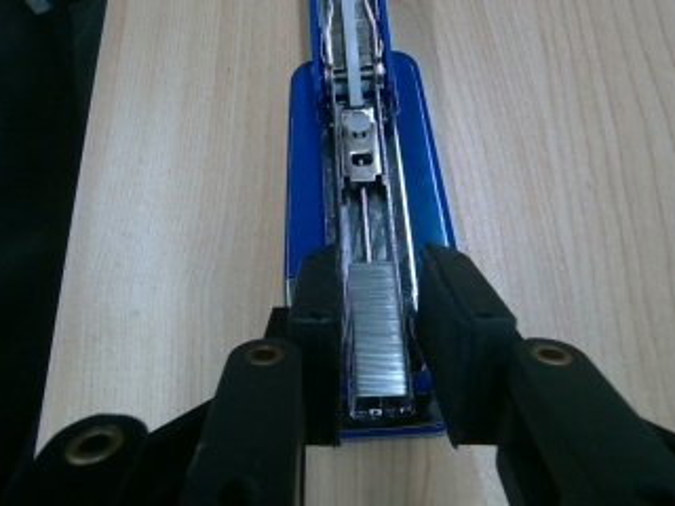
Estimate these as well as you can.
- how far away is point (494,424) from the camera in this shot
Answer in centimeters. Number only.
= 7.5
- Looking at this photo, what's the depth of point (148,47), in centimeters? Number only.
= 19.5
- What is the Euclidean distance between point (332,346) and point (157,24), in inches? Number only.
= 7.3
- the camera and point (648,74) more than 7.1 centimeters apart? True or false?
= True.
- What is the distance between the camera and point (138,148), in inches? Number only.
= 7.1
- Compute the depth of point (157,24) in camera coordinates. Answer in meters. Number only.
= 0.199
